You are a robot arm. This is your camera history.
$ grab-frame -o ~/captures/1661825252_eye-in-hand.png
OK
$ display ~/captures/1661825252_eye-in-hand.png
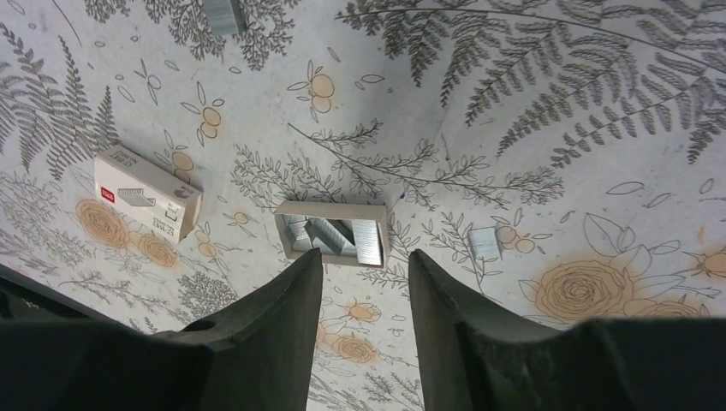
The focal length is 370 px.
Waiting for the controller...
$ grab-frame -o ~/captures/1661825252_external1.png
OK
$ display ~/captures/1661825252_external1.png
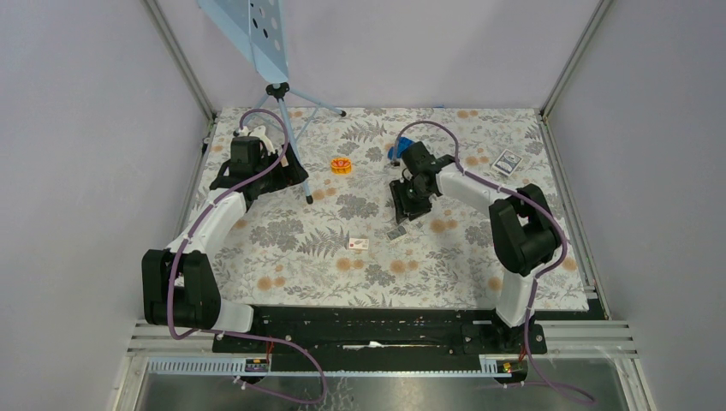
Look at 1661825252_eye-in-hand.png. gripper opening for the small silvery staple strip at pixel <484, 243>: 0.5 inches.
